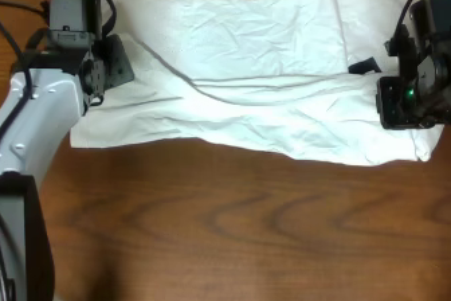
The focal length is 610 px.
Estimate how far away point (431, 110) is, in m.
0.75
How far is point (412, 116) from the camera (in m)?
0.79
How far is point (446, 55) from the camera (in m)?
0.63
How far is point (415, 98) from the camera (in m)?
0.75
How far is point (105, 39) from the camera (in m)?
0.81
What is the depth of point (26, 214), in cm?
45.1
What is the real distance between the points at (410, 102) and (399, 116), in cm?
2.8
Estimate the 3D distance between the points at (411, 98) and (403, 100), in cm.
2.1
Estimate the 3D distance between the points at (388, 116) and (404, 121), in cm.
2.3
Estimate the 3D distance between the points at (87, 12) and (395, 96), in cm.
39.8
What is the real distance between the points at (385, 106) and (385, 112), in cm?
0.7
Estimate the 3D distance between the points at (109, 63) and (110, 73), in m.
0.01
